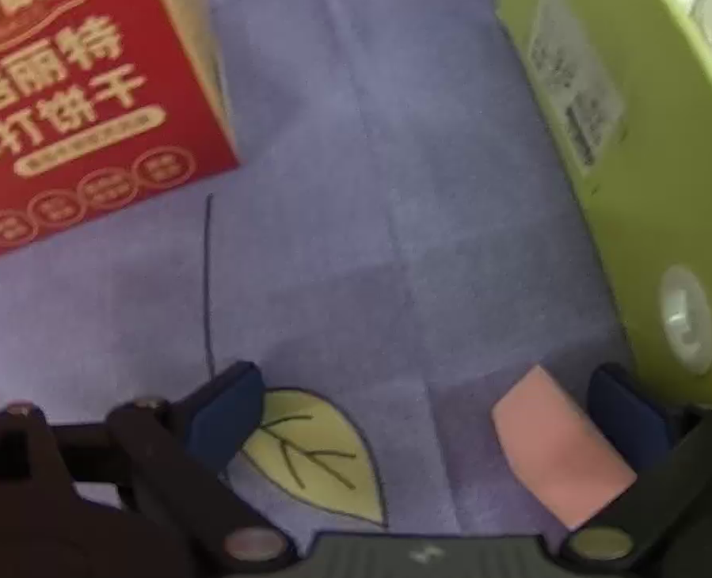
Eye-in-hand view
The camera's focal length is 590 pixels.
- Say which is nearer to the lens: pixel (401,152) or the red cracker box @ (0,82). Use a full sentence.
- Between pixel (401,152) and the red cracker box @ (0,82), the one more in the foreground is the red cracker box @ (0,82).
- Please compare the purple sheet @ (372,97) and the green box @ (690,177) and say which is nearer to the camera. Use a full sentence.
- Comparing how far the purple sheet @ (372,97) and the green box @ (690,177) are from the camera, the nearer is the green box.
- Depth estimate for pixel (357,230), please. Use a full sentence.
- The scene depth at pixel (357,230) is 17.3 centimeters.
- Under 34 centimeters from the camera, pixel (209,174)? True or false?
- True.
- Are the camera and pixel (546,512) less than 6 centimeters apart? True or false?
- False.
- Tell me the distance between the camera and pixel (689,24). Use a full sentence.
- The camera sees pixel (689,24) at a depth of 8.8 centimeters.
- What's the depth to pixel (108,185)? Use a full sentence.
- The depth of pixel (108,185) is 17.1 centimeters.
- distance the green box @ (690,177) and pixel (209,174)
Use a full sentence.
- As the crow flies, the green box @ (690,177) to pixel (209,174) is 14.0 centimeters.
